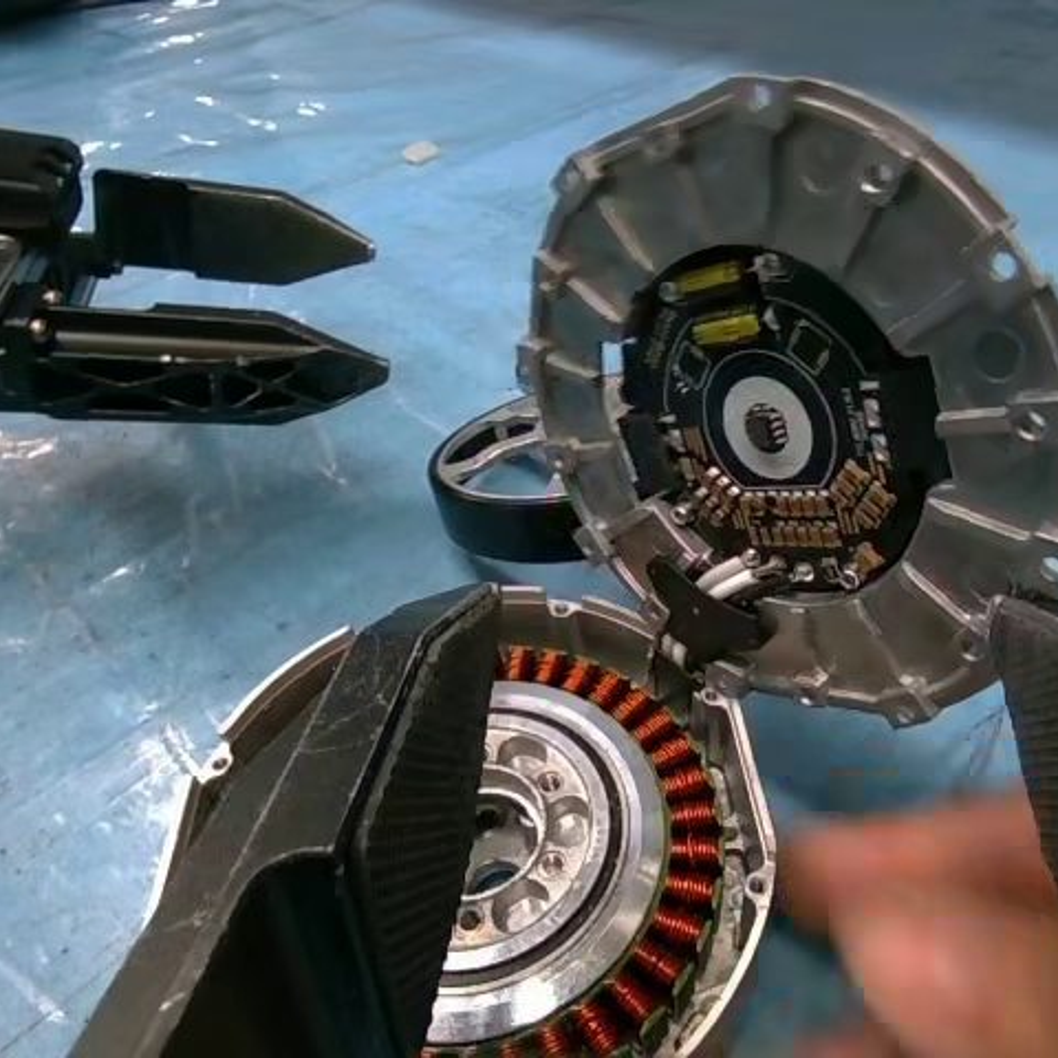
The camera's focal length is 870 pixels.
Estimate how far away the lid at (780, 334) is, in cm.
11.0
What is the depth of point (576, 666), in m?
0.155
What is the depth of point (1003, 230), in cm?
8.6
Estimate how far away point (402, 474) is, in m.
0.242
